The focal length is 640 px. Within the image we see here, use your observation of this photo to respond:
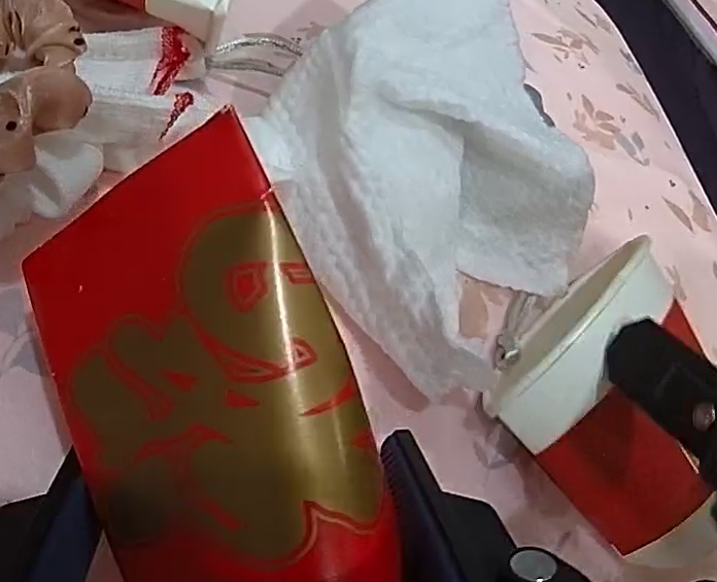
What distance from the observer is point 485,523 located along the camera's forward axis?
9.2 cm

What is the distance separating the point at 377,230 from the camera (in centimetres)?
15.3

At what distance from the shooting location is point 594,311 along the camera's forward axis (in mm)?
152

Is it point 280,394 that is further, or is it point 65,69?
point 65,69

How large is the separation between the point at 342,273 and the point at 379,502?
7.6 cm

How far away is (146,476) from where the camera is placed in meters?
0.093

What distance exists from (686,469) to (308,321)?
11.8 cm

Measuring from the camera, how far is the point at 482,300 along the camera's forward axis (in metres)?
0.193

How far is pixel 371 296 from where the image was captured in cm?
15.9

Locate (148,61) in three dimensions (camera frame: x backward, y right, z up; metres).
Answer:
(-0.148, -0.052, 0.059)

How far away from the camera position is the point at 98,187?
0.153 meters

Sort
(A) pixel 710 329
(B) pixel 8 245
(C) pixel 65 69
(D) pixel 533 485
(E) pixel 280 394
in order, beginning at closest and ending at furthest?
1. (E) pixel 280 394
2. (C) pixel 65 69
3. (B) pixel 8 245
4. (D) pixel 533 485
5. (A) pixel 710 329

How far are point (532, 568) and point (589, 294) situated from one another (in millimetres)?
100

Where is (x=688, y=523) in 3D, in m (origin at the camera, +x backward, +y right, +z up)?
(-0.153, 0.096, -0.064)

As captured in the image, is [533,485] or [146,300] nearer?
[146,300]

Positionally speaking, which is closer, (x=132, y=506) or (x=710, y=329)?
(x=132, y=506)

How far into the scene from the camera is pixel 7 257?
0.443 ft

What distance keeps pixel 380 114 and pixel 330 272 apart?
0.042m

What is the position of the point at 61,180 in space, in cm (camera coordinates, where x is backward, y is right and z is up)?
(-11.9, -6.1, 2.3)

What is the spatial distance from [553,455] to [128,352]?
0.115 meters

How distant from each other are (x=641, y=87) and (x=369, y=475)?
1.043 ft

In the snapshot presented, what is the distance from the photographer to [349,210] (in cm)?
15.5

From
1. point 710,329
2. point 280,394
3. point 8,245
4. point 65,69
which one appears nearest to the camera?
point 280,394
